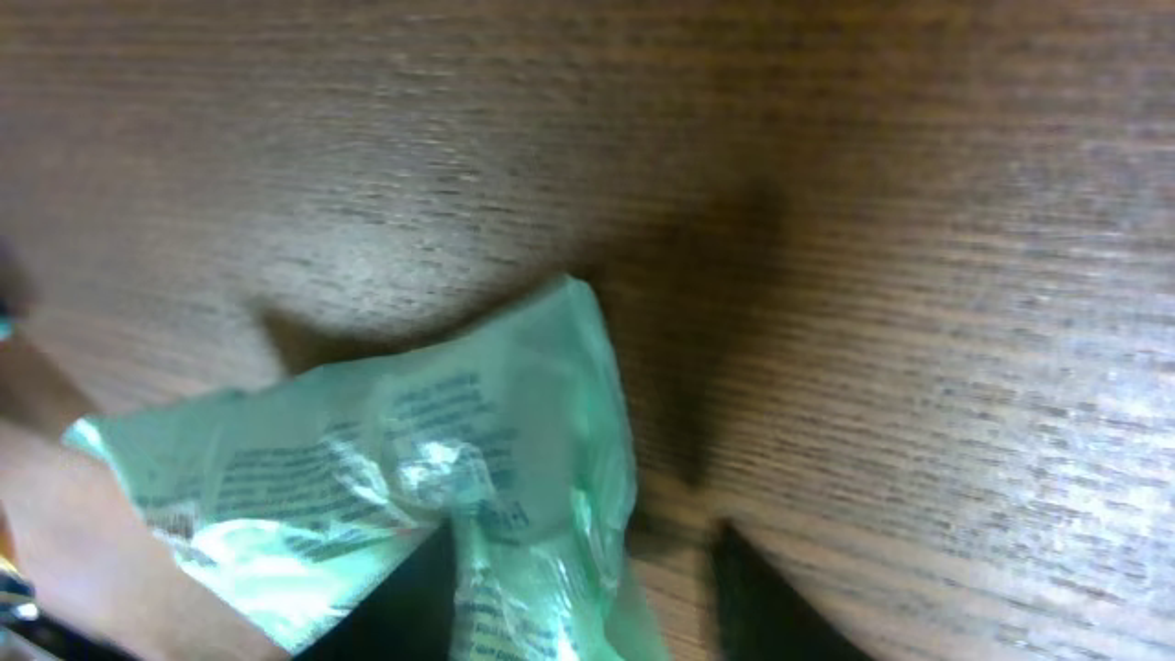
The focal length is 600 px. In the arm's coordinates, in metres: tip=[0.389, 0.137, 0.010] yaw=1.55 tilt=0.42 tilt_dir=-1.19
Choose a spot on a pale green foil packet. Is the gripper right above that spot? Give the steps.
Pale green foil packet: at (290, 480)
Where the gripper would land: (580, 547)
Offset right in the image ≈ -0.049 m
Offset up in the image ≈ 0.004 m
Image right, in the arm's axes = (cos(yaw), sin(yaw)) = (cos(1.55), sin(1.55)) = (0.021, 1.000)
Image up, in the arm's axes = (-sin(yaw), cos(yaw)) = (-1.000, 0.021)
Move = offset right × image right + offset up × image up = -0.049 × (0.021, 1.000) + 0.004 × (-1.000, 0.021) = (-0.005, -0.049) m
Goal = tip + move = (0.389, 0.137) + (-0.005, -0.049) = (0.384, 0.088) m
Length of the move = √((-0.005)² + (-0.049)²) = 0.049 m
Lined up (within 0.02 m)? 0.049 ≥ 0.02, so no
